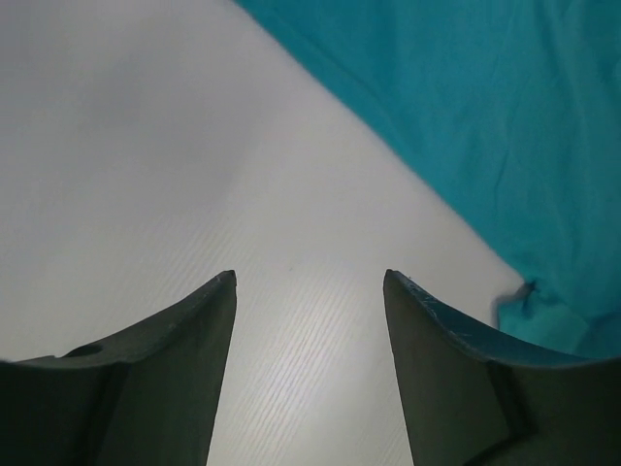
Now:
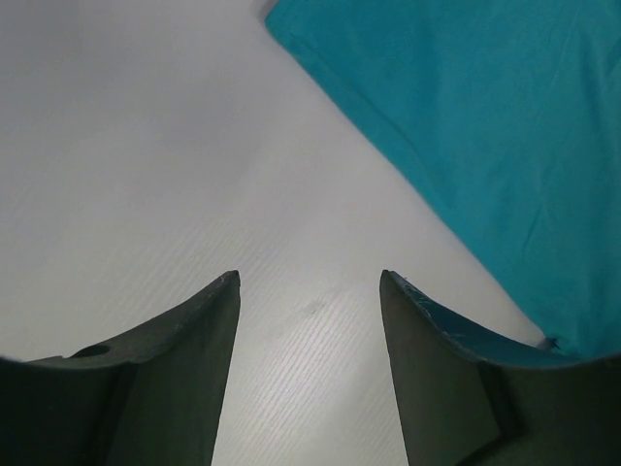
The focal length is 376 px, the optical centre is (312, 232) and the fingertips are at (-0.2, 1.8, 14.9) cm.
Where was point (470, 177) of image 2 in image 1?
[435, 124]
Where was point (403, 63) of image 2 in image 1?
[358, 13]
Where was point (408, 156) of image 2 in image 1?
[371, 106]
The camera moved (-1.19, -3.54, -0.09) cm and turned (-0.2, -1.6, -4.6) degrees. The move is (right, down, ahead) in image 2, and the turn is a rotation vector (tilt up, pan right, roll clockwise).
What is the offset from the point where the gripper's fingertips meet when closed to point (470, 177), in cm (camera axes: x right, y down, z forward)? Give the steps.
Match in image 1: (435, 124)
Lens distortion: small
Corrected for the turn = (435, 124) rotated by (0.2, 1.6, 4.6) degrees = (455, 132)
Disparity in y = 132 - 177 = -45 px
Pixels from centre = 132 - 232 = -100 px
Depth = (focal length · move down - pixels from centre · move ahead) / disparity = (376 · (-3.54) - (-100) · (-0.09)) / (-45) = (-1331.04 - 9) / (-45) = -1340.04 / (-45) = 29.8 cm
Right of the camera = (x - centre x) · depth / focal length = (470 - 312) · 29.8 / 376 = 12.5 cm
Down from the camera = (y - centre y) · depth / focal length = (177 - 232) · 29.8 / 376 = -4.4 cm
Offset = (right, down, depth) - fingertips = (12.5, -4.4, 29.8) - (-0.2, 1.8, 14.9) = (12.7, -6.2, 14.9) cm
Between the fingers? no
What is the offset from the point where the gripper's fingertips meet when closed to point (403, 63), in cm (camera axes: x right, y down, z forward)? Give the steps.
Match in image 1: (358, 13)
Lens distortion: small
Corrected for the turn = (358, 13) rotated by (0.2, 1.6, 4.6) degrees = (386, 15)
Disparity in y = 15 - 63 = -48 px
Pixels from centre = 15 - 232 = -217 px
Depth = (focal length · move down - pixels from centre · move ahead) / disparity = (376 · (-3.54) - (-217) · (-0.09)) / (-48) = (-1331.04 - 19.53) / (-48) = -1350.57 / (-48) = 28.1 cm
Right of the camera = (x - centre x) · depth / focal length = (403 - 312) · 28.1 / 376 = 6.8 cm
Down from the camera = (y - centre y) · depth / focal length = (63 - 232) · 28.1 / 376 = -12.6 cm
Offset = (right, down, depth) - fingertips = (6.8, -12.6, 28.1) - (-0.2, 1.8, 14.9) = (7.0, -14.4, 13.2) cm
Between the fingers? no
